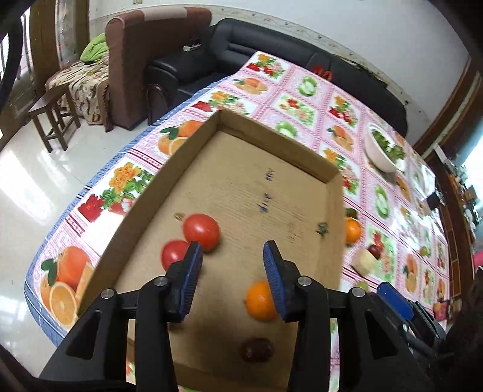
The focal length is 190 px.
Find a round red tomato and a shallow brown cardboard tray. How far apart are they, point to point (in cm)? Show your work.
Round red tomato: pixel (200, 228), depth ≈ 15.7 cm
Shallow brown cardboard tray: pixel (235, 165), depth ≈ 24.1 cm
Gap in the image plane ≈ 7.5 cm
Depth gap = 24.1 - 15.7 = 8.4 cm
Total distance = √(gap in the image plane² + depth gap²) = √(7.5² + 8.4²) = 11.3 cm
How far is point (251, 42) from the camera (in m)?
1.05
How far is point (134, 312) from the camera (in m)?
0.06
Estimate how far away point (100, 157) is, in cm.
108.2
